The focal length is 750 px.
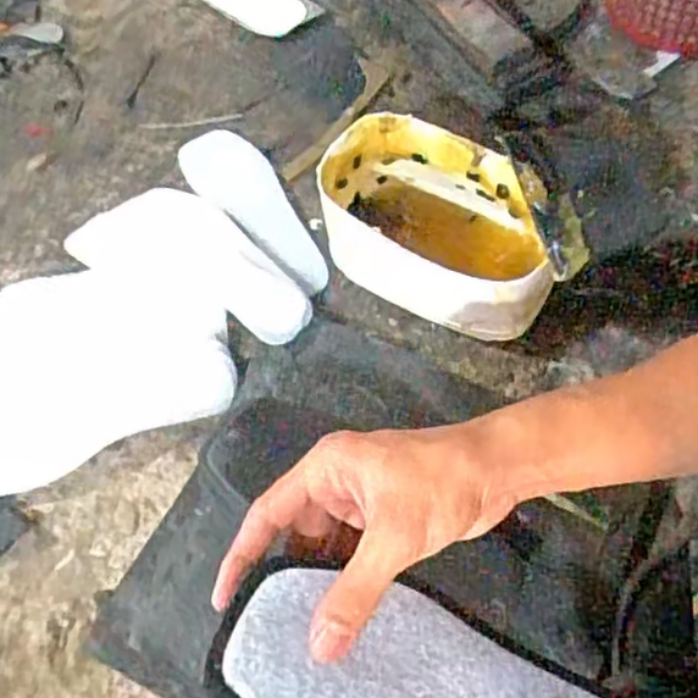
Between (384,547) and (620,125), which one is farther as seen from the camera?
(620,125)

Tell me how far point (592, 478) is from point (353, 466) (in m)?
0.126

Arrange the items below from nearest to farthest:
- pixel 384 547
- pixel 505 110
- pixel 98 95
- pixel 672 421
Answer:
1. pixel 384 547
2. pixel 672 421
3. pixel 505 110
4. pixel 98 95

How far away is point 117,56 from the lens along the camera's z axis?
0.818 m

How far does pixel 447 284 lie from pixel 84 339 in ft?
1.031

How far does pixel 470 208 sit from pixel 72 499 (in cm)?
41.5

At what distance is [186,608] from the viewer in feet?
1.827

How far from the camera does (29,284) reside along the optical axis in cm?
67.4

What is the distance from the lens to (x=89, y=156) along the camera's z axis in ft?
2.530

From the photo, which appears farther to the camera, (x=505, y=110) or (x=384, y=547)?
(x=505, y=110)

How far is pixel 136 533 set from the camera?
621 mm

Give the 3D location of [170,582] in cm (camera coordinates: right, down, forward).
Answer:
(-12.5, 16.5, 57.1)

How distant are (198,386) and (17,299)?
0.175 m

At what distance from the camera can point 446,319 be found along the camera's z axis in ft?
2.006

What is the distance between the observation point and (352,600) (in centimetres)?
34.6

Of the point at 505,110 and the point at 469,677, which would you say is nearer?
the point at 469,677

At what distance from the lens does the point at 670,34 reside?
0.729 metres

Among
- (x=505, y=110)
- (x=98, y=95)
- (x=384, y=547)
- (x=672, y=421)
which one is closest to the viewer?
(x=384, y=547)

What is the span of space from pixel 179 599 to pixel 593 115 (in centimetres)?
58.0

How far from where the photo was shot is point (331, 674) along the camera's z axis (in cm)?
34.8

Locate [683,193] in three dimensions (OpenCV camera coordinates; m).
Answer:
(0.324, -0.151, 0.687)

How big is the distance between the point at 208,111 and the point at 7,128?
204 millimetres

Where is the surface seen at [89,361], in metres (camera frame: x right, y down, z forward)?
(-0.214, 0.007, 0.658)
